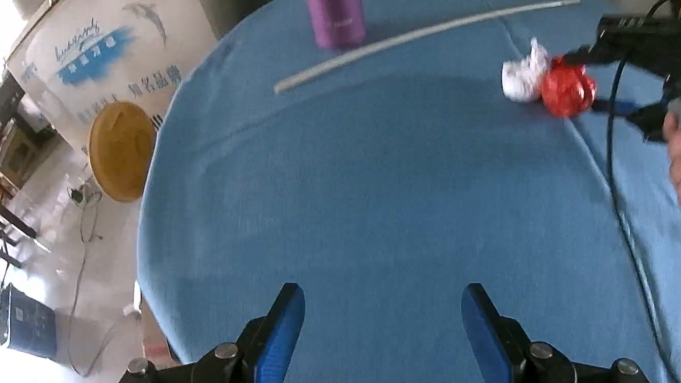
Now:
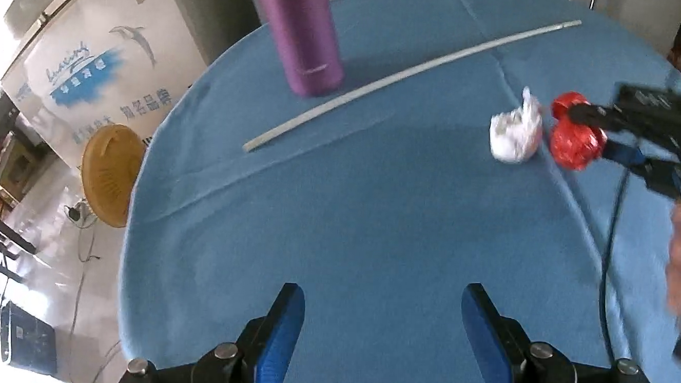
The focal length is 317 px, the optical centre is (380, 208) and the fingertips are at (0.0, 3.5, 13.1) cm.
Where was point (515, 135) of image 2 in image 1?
[524, 77]
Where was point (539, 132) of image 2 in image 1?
[544, 75]
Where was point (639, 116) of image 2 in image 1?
[620, 38]
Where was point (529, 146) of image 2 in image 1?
[536, 86]
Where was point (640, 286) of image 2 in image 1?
[646, 209]
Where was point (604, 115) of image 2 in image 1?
[593, 50]
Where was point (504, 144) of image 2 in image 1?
[514, 84]
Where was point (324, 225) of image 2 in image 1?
[347, 159]
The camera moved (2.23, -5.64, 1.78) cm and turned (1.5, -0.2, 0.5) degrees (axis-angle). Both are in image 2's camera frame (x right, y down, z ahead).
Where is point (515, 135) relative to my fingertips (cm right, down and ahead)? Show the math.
Match in image 1: (524, 77)
Lens distortion: too large to triangulate
Depth ≈ 24.4 cm
Right of the camera ≈ 11.3 cm
Down from the camera ≈ -6.2 cm
Offset = (right, down, depth) − fingertips = (11.3, -6.2, 24.4) − (0.0, 3.5, 13.1) = (11.3, -9.7, 11.3) cm
Between the fingers? no
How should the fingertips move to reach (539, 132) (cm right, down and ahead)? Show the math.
Match in image 1: (544, 75)
Lens distortion: too large to triangulate
Depth ≈ 23.9 cm
Right of the camera ≈ 13.4 cm
Down from the camera ≈ -6.5 cm
Offset = (right, down, depth) − fingertips = (13.4, -6.5, 23.9) − (0.0, 3.5, 13.1) = (13.4, -10.0, 10.8) cm
Between the fingers? no
